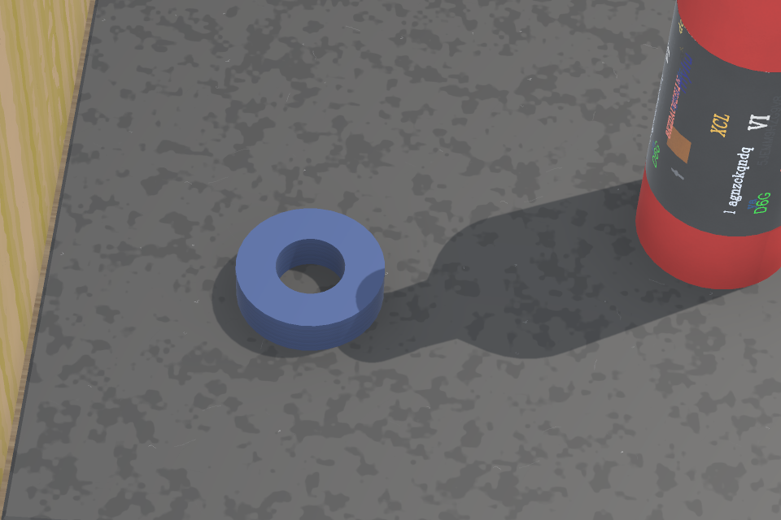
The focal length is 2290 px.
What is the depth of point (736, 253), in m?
1.056
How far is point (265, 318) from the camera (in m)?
1.039
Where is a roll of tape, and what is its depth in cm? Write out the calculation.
Pixel: (310, 311)
Edges: (236, 279), (384, 279)
Span in pixels = 384 - 236 = 148 px
True span ~ 6.8 cm
Depth = focal length * true span / span in pixels = 2290 * 6.8 / 148 = 105.2 cm
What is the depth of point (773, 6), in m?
0.931
